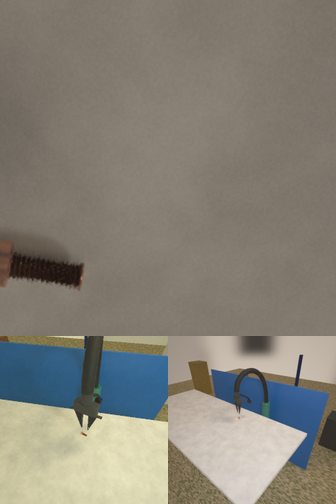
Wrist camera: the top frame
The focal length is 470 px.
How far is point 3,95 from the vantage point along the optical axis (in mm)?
137

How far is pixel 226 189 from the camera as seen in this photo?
0.518 feet

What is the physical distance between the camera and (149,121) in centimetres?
14.6

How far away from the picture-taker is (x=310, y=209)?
6.48 inches

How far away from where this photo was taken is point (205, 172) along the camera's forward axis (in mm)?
155

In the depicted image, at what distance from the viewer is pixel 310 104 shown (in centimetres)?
15.1
